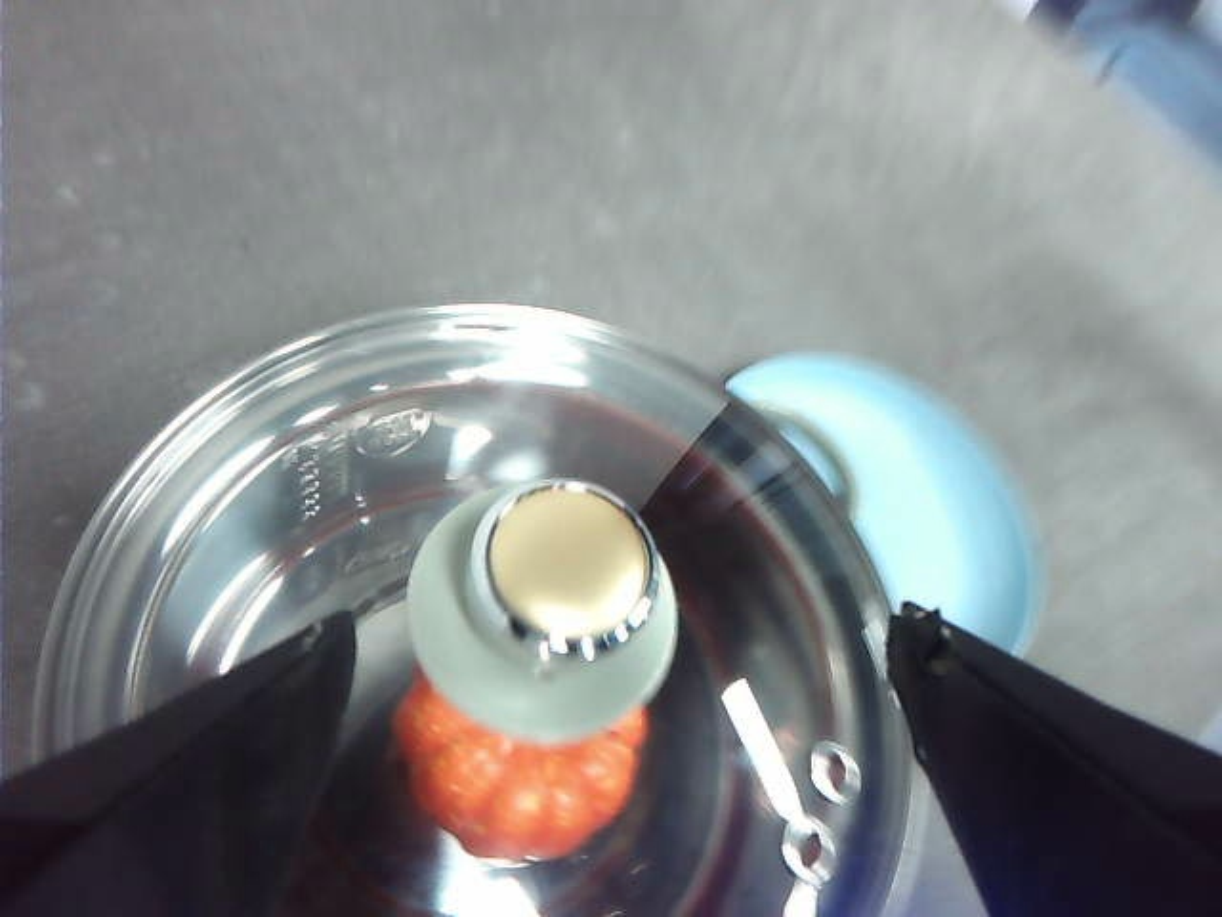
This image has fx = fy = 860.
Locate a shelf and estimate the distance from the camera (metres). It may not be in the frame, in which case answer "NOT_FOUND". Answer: NOT_FOUND
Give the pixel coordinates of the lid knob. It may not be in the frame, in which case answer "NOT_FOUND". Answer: (556, 593)
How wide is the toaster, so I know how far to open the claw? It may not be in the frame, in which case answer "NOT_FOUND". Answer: NOT_FOUND
